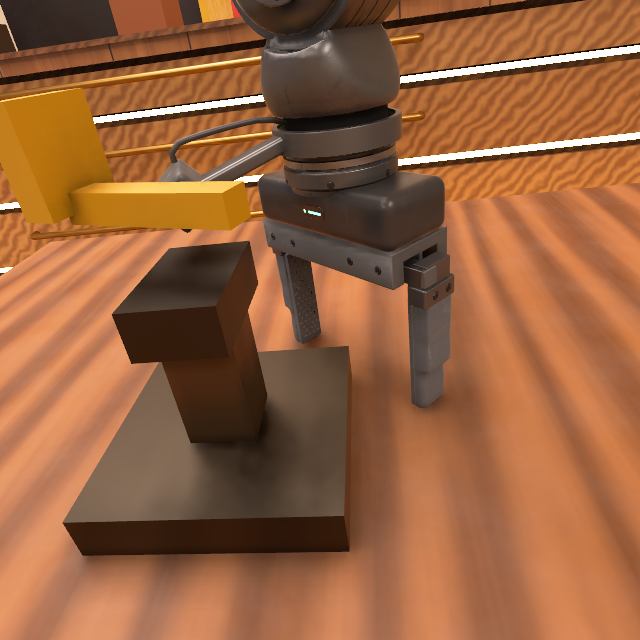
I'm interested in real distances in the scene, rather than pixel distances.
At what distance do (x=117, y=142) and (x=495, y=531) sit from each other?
1.680 m

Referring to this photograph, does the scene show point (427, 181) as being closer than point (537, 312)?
Yes

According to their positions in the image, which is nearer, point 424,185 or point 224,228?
point 224,228

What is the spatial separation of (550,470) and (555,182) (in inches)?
60.46

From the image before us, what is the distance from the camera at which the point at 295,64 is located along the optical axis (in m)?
0.212

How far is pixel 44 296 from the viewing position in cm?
51.6

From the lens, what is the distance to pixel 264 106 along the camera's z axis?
1502 millimetres

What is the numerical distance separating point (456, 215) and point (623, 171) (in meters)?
1.273

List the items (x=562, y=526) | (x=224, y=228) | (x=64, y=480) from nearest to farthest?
1. (x=224, y=228)
2. (x=562, y=526)
3. (x=64, y=480)

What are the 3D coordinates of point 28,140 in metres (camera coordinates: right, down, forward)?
(-0.121, -0.074, 0.198)

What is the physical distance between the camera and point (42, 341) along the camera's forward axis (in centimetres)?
42.8

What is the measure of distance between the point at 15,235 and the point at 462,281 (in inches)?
72.71

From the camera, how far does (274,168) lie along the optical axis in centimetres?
157.4

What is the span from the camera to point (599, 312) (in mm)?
357

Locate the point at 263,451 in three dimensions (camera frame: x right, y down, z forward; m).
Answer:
(-0.029, 0.067, 0.243)

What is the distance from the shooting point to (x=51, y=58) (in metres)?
1.427

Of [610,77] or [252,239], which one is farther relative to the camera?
[610,77]

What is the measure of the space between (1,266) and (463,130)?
1.740m

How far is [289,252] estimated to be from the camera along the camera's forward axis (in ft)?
0.997

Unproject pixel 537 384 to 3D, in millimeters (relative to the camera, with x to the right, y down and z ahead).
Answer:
(135, 40, 298)

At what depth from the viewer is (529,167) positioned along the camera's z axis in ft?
4.986

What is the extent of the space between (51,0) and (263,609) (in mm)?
3104

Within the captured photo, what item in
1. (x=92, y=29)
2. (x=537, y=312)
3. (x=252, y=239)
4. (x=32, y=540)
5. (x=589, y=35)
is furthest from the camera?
(x=92, y=29)
